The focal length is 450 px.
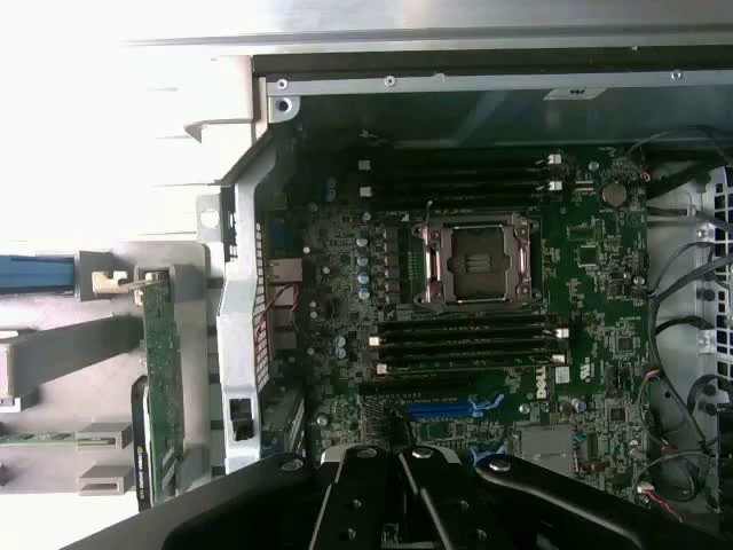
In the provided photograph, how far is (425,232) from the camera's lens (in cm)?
35.6

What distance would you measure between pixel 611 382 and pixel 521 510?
1.067 feet

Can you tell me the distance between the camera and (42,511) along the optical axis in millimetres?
376

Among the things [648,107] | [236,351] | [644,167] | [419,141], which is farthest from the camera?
[644,167]

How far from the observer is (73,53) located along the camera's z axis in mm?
367

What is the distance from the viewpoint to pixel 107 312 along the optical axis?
0.367 meters

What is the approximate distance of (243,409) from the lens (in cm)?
21.0

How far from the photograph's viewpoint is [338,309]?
360 mm

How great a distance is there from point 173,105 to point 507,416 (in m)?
0.376

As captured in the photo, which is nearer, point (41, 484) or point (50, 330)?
point (50, 330)

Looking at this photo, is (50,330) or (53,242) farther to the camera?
(53,242)

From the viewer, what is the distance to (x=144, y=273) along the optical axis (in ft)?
1.095

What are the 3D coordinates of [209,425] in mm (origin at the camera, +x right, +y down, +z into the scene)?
(-132, 122, 377)

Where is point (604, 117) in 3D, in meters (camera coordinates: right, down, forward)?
(0.158, -0.108, 0.296)

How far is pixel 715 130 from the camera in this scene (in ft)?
1.092

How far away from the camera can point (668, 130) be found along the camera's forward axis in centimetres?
32.8

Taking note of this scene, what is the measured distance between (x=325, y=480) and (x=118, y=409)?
13.38 inches

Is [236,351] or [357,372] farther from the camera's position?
[357,372]

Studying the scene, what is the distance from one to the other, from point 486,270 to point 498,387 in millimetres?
96

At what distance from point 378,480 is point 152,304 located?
0.832 ft

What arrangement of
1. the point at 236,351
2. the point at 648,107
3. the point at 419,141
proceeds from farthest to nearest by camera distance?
the point at 419,141
the point at 648,107
the point at 236,351

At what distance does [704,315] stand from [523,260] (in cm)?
17.1

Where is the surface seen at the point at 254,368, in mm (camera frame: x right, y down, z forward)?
(-51, 41, 209)
